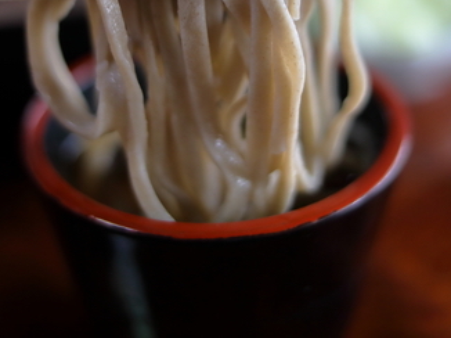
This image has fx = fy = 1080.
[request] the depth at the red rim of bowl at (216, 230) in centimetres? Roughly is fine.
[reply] About 22 cm from the camera.
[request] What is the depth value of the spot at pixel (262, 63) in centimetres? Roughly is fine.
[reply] Depth: 23 cm.
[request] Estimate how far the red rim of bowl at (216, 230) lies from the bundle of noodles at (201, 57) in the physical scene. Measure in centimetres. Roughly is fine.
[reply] 4 cm
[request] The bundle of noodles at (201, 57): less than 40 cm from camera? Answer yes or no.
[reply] yes
